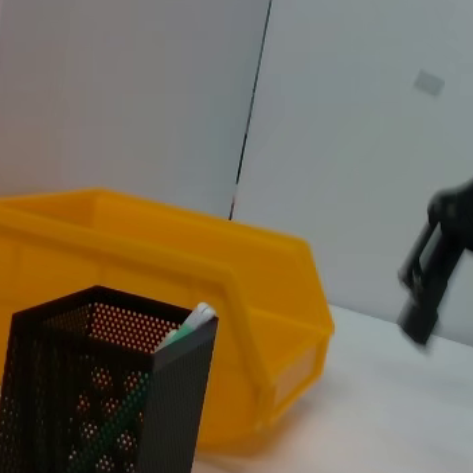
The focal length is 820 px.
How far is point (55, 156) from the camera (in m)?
0.633
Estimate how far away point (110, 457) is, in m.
0.352
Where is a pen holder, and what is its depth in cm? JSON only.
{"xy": [96, 411], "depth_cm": 35.4}
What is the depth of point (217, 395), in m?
0.487
